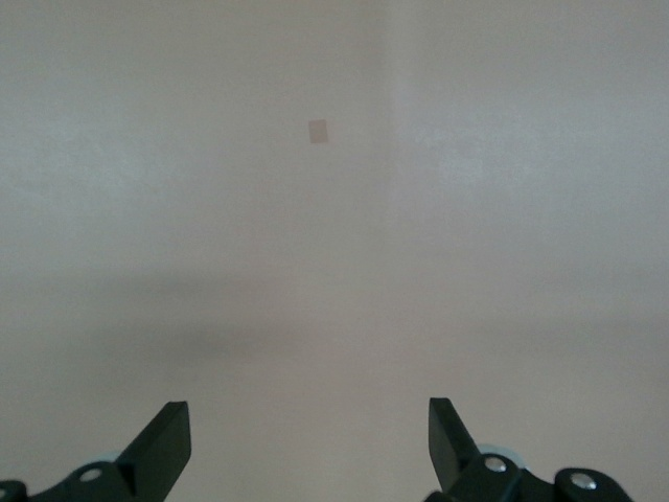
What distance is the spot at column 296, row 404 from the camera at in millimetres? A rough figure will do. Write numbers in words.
Five hundred eighty-five millimetres.
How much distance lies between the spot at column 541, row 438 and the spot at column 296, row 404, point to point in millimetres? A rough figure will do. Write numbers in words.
Three hundred sixty-eight millimetres.
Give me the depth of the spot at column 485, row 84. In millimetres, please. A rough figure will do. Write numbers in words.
Five hundred thirty-six millimetres.
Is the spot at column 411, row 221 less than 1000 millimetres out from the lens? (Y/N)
Y.
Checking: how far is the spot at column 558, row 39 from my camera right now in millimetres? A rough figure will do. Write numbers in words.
Five hundred thirty millimetres.
